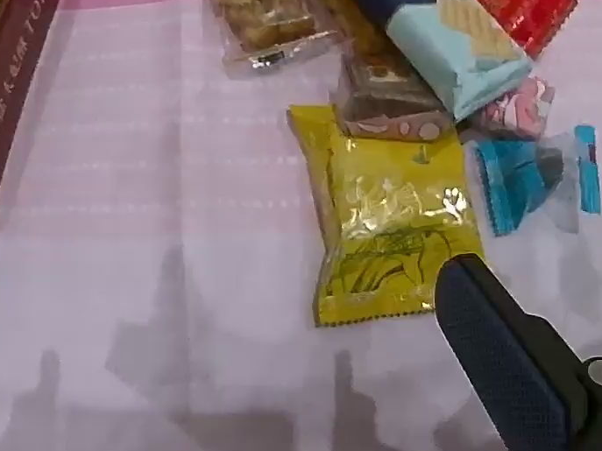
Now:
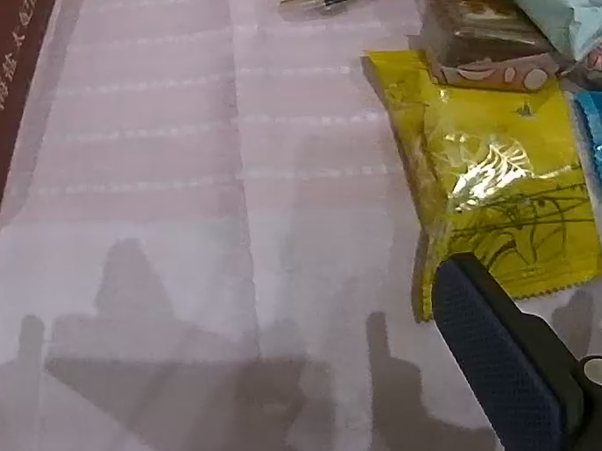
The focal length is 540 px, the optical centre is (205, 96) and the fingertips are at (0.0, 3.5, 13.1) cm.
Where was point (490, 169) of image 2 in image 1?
[381, 205]
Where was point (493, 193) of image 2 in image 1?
[383, 225]
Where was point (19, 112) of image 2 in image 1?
[8, 146]
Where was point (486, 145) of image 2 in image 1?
[380, 186]
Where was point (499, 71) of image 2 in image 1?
[395, 125]
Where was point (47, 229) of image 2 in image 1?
[27, 242]
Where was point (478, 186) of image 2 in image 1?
[369, 219]
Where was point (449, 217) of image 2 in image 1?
[343, 243]
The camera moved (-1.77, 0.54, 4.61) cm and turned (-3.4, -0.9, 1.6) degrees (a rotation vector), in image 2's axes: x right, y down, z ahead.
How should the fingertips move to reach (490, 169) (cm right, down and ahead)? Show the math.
Same point in image 1: (381, 205)
Lens distortion: too large to triangulate
Estimated depth ≈ 15.4 cm
Right of the camera ≈ 9.1 cm
Down from the camera ≈ 2.3 cm
From the fingertips = (right, down, depth) - fingertips = (9.1, 2.3, 15.4) - (0.0, 3.5, 13.1) = (9.1, -1.2, 2.3) cm
Between the fingers? no
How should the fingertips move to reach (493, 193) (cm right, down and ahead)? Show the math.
Same point in image 1: (383, 225)
Lens distortion: too large to triangulate
Estimated depth ≈ 15.1 cm
Right of the camera ≈ 9.1 cm
Down from the camera ≈ 3.0 cm
From the fingertips = (right, down, depth) - fingertips = (9.1, 3.0, 15.1) - (0.0, 3.5, 13.1) = (9.1, -0.5, 2.0) cm
Between the fingers? no
